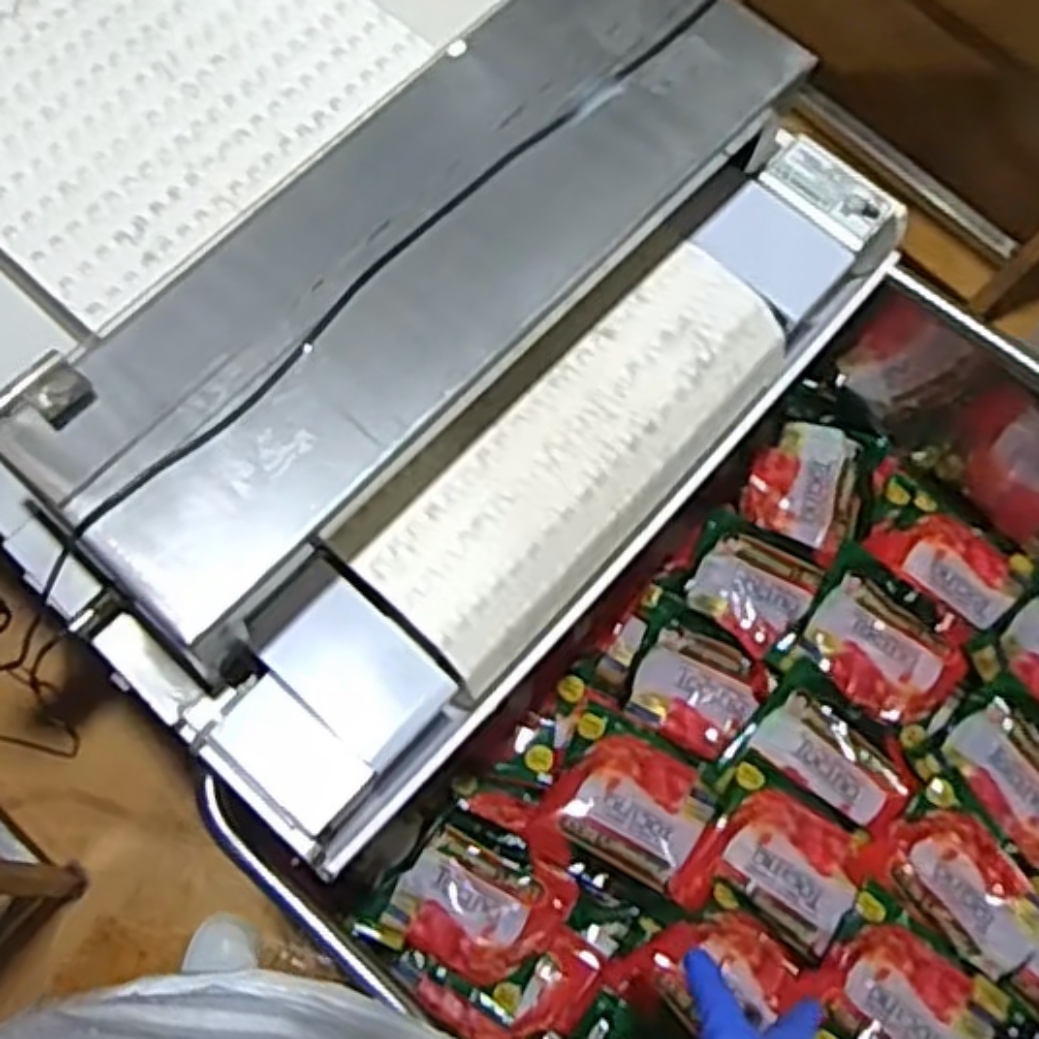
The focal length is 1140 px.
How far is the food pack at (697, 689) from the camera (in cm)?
96.0
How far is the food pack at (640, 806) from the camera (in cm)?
93.2
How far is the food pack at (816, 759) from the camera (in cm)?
93.4
